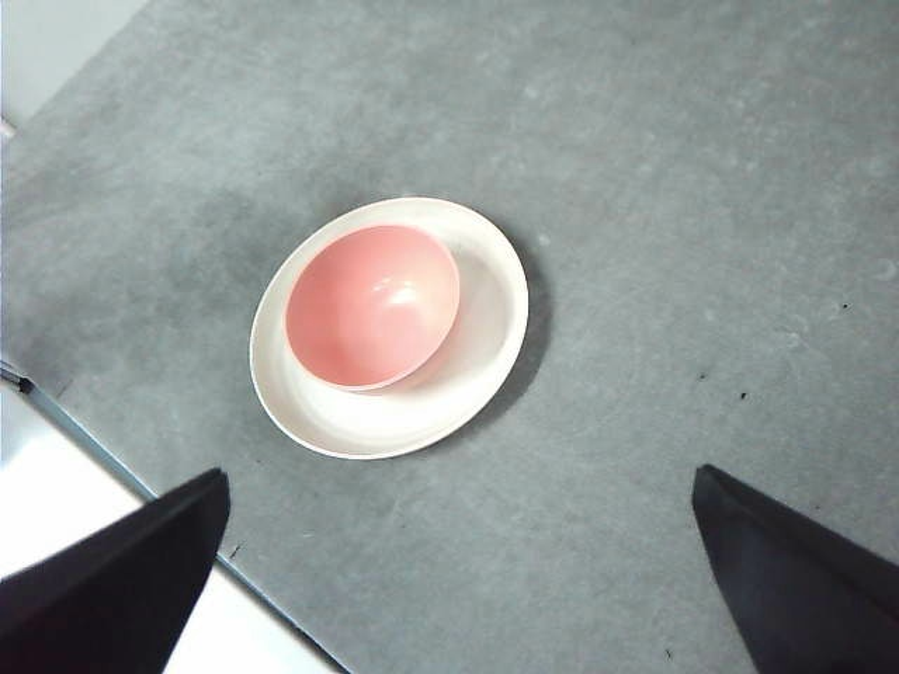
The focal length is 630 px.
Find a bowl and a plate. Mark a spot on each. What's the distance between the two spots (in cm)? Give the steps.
Bowl: at (372, 305), depth: about 45.9 cm
Plate: at (403, 417), depth: about 41.9 cm
Offset across the image: about 8.1 cm
Depth offset = 45.9 - 41.9 = 4.0 cm
Total distance = sqrt(offset across the image^2 + depth offset^2) = sqrt(8.1^2 + 4.0^2) = 9.0 cm
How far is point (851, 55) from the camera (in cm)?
46.1
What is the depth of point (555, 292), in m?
0.434
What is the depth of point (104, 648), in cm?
8.7
